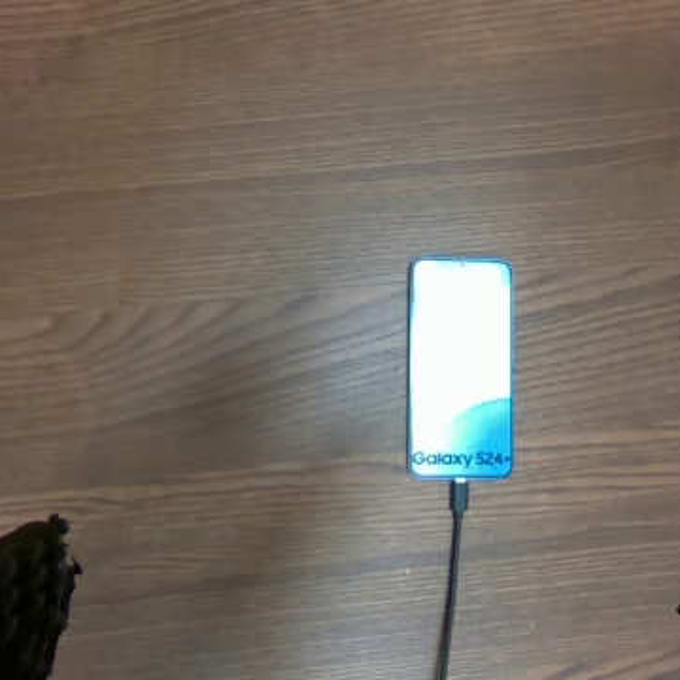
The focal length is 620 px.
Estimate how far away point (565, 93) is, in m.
0.481
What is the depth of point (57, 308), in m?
0.436
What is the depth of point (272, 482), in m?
0.435
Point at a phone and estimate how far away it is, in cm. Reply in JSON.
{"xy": [463, 322], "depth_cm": 44.8}
